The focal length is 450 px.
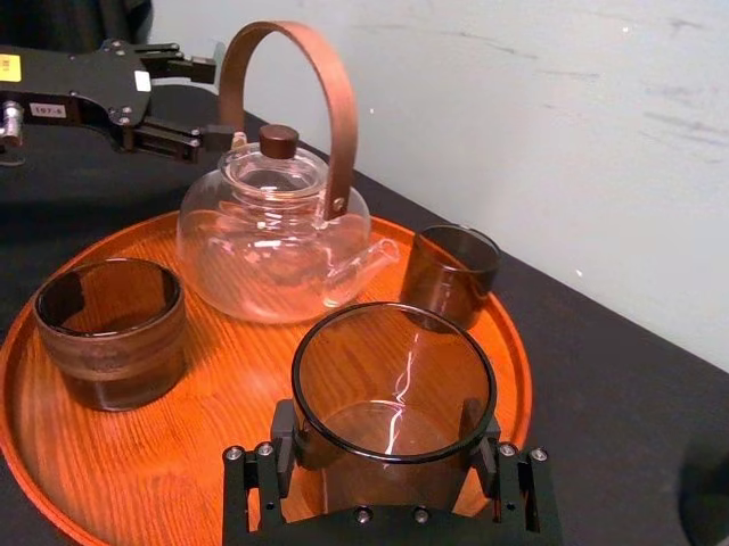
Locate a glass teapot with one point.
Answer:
(275, 239)

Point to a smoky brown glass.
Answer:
(393, 377)

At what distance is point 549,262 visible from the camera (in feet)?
1.466

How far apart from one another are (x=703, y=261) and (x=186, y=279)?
39.7 centimetres

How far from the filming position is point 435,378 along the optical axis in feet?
0.613

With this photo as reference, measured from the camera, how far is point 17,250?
353mm

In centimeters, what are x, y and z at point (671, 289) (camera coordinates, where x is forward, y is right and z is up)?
(37.6, 25.8, -0.8)

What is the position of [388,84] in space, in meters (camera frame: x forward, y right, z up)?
(0.515, 0.025, 0.225)

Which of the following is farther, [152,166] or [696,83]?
[152,166]

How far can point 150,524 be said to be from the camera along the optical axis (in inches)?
7.93

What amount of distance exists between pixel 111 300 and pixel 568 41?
399 millimetres

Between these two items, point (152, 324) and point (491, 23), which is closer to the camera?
point (152, 324)

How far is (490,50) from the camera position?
0.418 meters

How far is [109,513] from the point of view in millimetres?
202

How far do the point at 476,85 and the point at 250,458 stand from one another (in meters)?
0.411

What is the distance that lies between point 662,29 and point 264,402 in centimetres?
38.0

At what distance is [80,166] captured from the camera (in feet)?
1.592

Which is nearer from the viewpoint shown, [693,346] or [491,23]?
[693,346]

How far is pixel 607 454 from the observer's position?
27.5 centimetres

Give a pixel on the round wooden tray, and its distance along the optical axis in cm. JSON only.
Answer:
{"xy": [218, 388], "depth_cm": 26.8}
